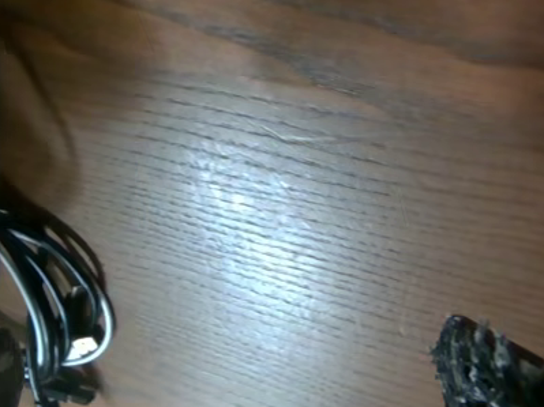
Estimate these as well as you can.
Need depth of the point at x=29, y=164 from the camera. Measure in cm. A rough figure will do. Tell me briefly. The camera is separated from the point at x=29, y=164 by 18 cm.
How far back from the lens is the point at x=284, y=287 in cm? A rough figure will do. Tell me briefly. Measured from the camera, the point at x=284, y=287 is 18 cm away.
How far do you reckon the point at x=262, y=191 is from the point at x=237, y=308 in cm? A rough figure will do. Tell me briefly. Straight-line distance, the point at x=262, y=191 to the point at x=237, y=308: 6 cm.
How far into the scene is the point at x=262, y=191, counting from the camera in cm? A rough figure will do. Tell me briefly. The range from the camera to the point at x=262, y=191 is 16 cm.
